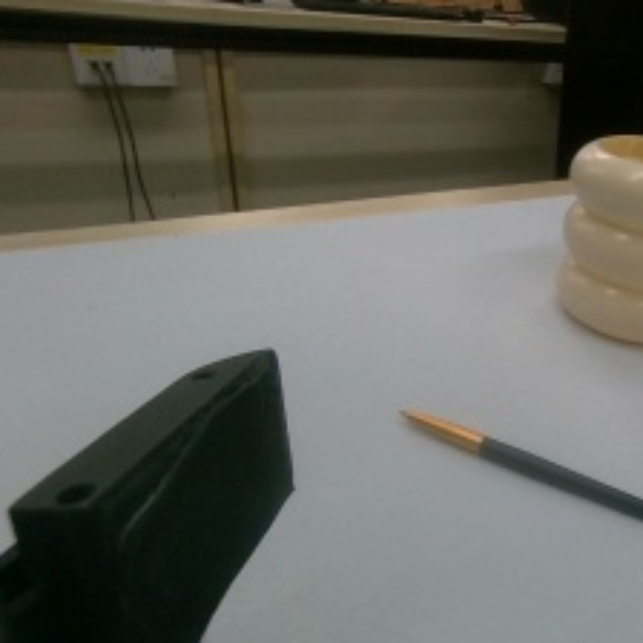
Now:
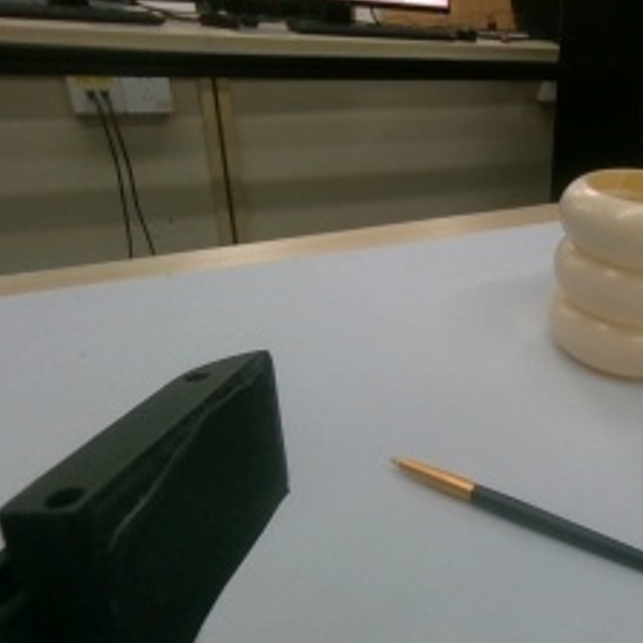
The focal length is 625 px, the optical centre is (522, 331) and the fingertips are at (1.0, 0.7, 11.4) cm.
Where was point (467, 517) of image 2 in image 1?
[476, 470]
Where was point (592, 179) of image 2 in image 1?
[603, 144]
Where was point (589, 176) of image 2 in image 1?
[600, 141]
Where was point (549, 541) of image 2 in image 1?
[559, 492]
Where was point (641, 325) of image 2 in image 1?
out of view
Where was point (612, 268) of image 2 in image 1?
[623, 231]
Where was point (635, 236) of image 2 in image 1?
out of view
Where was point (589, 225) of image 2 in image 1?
[601, 187]
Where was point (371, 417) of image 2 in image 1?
[380, 374]
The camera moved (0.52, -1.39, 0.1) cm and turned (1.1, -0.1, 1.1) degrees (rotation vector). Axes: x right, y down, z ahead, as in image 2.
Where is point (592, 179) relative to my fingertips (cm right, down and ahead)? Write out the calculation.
Match in image 1: (603, 144)
Lens distortion: small
With the camera's turn undone = (603, 144) rotated by (-1.1, 0.1, -1.1) degrees = (600, 155)
Shift in y = 155 − 179 = -24 px
Pixels from centre = 155 − 331 = -176 px
Depth = (focal length × move down − pixels from centre × move ahead) / shift = (625 × (-1.39) − (-176) × 0.1) / (-24) = (-868.75 − (-17.6)) / (-24) = -851.15 / (-24) = 35.5 cm
Right of the camera = (x − centre x) × depth / focal length = (592 − 522) × 35.5 / 625 = 4.0 cm
Down from the camera = (y − centre y) × depth / focal length = (179 − 331) × 35.5 / 625 = -8.6 cm
From the fingertips = (right, down, depth) − fingertips = (4.0, -8.6, 35.5) − (1.0, 0.7, 11.4) = (3.0, -9.3, 24.1) cm
Between the fingers? no
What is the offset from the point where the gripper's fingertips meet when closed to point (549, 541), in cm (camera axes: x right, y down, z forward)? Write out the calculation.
Match in image 1: (559, 492)
Lens distortion: small
With the camera's turn undone = (559, 492) rotated by (-1.1, 0.1, -1.1) degrees = (564, 504)
Shift in y = 504 − 541 = -37 px
Pixels from centre = 504 − 331 = 173 px
Depth = (focal length × move down − pixels from centre × move ahead) / shift = (625 × (-1.39) − 173 × 0.1) / (-37) = (-868.75 − 17.3) / (-37) = -886.05 / (-37) = 23.9 cm
Right of the camera = (x − centre x) × depth / focal length = (549 − 522) × 23.9 / 625 = 1.0 cm
Down from the camera = (y − centre y) × depth / focal length = (541 − 331) × 23.9 / 625 = 8.0 cm
From the fingertips = (right, down, depth) − fingertips = (1.0, 8.0, 23.9) − (1.0, 0.7, 11.4) = (0.0, 7.3, 12.5) cm
Between the fingers? no
